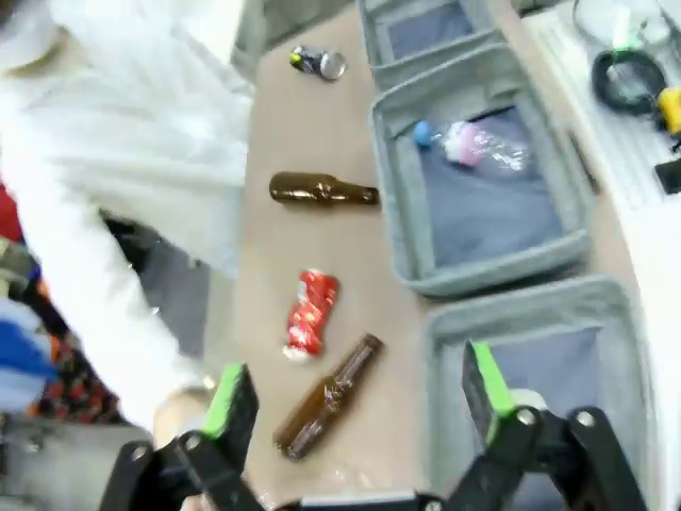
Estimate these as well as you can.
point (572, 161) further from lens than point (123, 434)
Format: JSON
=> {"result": false}
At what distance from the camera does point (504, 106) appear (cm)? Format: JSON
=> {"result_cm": 50.0}
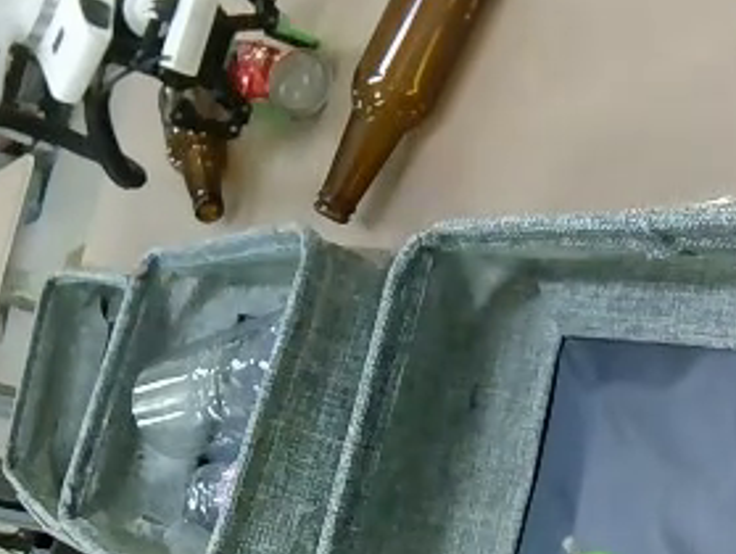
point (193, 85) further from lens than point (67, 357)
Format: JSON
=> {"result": false}
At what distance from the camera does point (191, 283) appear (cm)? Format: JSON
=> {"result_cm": 73.9}
